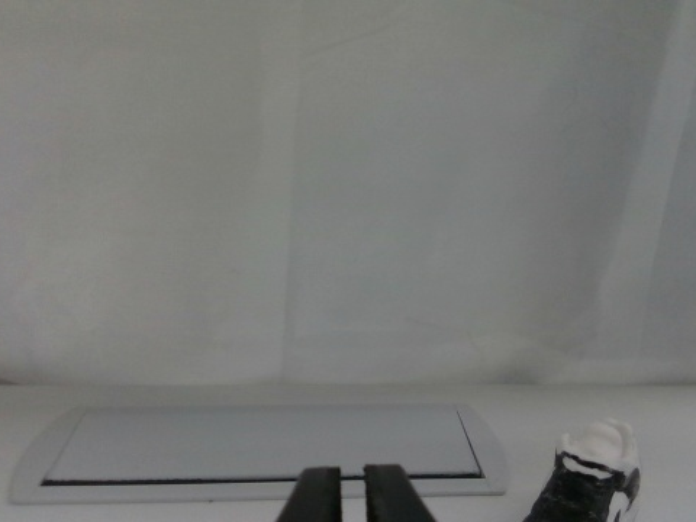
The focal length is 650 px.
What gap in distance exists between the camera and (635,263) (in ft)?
1.834

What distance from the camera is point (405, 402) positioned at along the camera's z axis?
53.8 centimetres

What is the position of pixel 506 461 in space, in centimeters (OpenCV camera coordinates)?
(11.5, 14.6, 47.1)

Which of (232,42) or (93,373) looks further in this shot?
(93,373)

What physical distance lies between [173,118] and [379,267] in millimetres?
195

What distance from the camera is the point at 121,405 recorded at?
54.1 cm

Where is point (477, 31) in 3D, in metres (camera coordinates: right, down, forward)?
(0.095, -0.167, 0.476)

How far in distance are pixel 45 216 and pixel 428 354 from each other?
1.072 feet

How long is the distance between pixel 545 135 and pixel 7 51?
39.3 centimetres

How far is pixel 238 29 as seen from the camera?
1.522ft

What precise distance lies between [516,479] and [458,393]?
4.43 inches

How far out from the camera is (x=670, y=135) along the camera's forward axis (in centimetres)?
51.7

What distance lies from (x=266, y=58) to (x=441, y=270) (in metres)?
0.217

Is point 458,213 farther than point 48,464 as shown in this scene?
Yes

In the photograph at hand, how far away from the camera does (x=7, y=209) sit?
0.510 meters

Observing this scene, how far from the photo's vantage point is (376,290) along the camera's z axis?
0.547 meters

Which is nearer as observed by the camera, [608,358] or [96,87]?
[96,87]

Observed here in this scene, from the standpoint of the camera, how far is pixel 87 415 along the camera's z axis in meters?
0.526

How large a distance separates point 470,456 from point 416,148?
0.764ft

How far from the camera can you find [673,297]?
1.882 feet

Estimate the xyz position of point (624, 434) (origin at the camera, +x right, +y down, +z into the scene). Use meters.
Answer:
(0.176, 0.111, 0.411)
